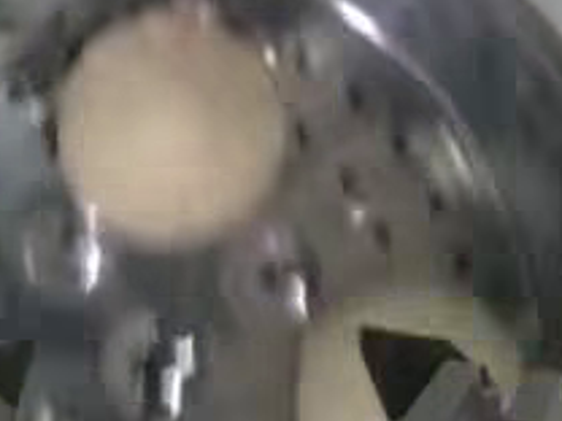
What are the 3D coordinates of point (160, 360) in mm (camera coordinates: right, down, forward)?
(-41, 50, 301)

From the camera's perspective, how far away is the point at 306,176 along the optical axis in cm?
31.6

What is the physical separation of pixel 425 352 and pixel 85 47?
157 mm

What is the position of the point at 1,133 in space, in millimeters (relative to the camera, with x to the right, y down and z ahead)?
(-96, -26, 295)

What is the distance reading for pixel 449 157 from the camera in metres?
0.321

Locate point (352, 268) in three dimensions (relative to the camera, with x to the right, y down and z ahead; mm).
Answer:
(23, 20, 315)

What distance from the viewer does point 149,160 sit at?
0.969 feet

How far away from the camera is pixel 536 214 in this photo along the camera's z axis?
0.297m

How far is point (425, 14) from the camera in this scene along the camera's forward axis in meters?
0.285

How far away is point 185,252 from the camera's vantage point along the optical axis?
305mm

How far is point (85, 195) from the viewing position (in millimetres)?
297

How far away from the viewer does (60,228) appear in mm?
297

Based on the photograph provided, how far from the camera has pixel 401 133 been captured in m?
0.323

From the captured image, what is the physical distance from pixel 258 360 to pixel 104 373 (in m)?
0.052
